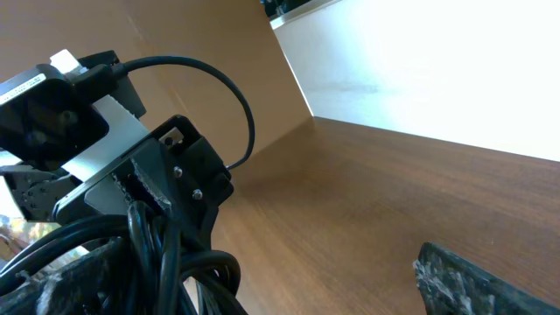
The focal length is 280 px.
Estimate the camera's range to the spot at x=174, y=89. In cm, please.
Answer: 92.1
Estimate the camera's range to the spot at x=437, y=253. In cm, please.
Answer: 8.4
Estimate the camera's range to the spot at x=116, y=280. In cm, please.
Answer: 8.3
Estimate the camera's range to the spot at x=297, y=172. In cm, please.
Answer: 82.0
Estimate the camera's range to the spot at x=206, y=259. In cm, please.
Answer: 12.8
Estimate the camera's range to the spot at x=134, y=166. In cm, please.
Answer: 16.5
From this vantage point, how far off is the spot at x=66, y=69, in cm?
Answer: 15.3
